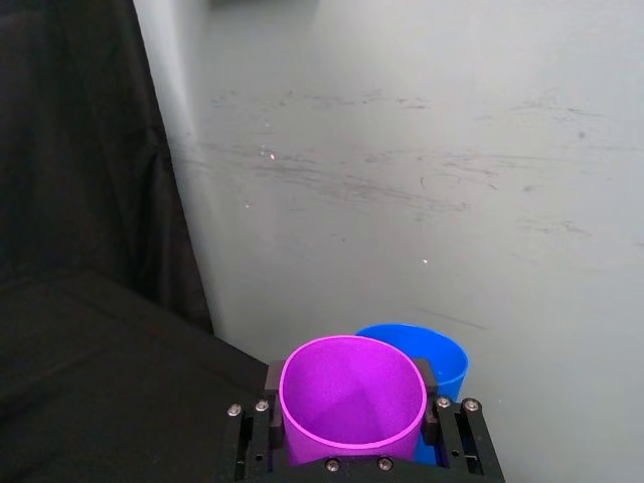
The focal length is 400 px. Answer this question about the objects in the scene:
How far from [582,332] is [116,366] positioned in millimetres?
603

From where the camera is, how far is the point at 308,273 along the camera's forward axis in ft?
2.647

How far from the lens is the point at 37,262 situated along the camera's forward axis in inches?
27.81

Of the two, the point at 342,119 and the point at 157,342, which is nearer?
the point at 157,342

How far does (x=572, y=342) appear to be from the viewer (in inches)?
21.28

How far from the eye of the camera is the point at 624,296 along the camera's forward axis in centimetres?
48.4

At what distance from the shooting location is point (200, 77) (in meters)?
0.808

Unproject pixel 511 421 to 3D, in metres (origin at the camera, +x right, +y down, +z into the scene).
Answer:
(0.310, 0.292, 0.640)

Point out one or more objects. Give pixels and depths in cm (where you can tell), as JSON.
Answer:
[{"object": "purple cup", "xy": [351, 399], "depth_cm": 16.8}, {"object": "blue cup", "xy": [432, 356]}]

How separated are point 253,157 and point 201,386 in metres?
0.484

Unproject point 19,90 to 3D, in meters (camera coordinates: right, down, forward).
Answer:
(-0.487, -0.246, 0.635)

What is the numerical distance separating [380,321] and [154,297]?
51.2 cm

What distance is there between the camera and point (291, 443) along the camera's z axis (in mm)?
133

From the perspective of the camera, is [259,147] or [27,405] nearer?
[27,405]

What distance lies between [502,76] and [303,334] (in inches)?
24.91

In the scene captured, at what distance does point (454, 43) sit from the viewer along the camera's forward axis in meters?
0.507

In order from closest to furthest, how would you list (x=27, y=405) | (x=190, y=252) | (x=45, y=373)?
(x=27, y=405)
(x=45, y=373)
(x=190, y=252)

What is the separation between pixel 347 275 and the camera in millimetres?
746
